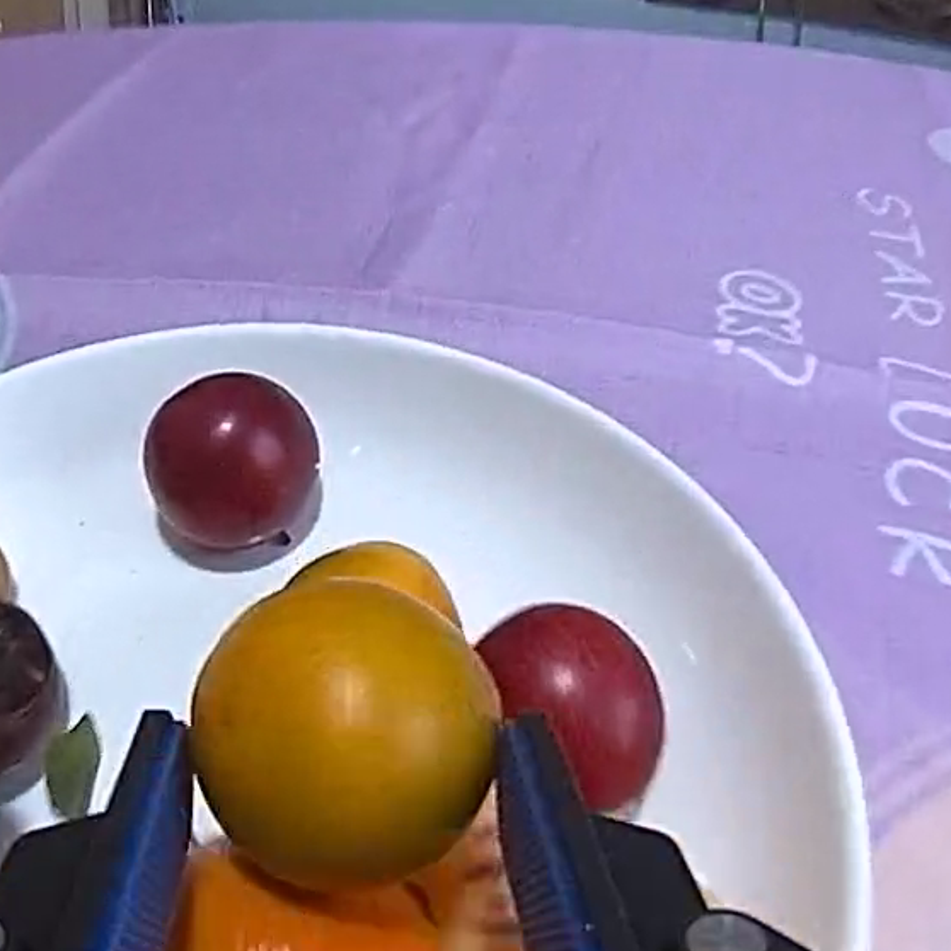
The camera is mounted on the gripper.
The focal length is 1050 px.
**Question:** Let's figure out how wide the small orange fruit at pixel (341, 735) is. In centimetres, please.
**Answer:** 3.5 centimetres.

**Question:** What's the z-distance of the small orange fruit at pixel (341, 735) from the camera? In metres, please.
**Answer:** 0.110 metres.

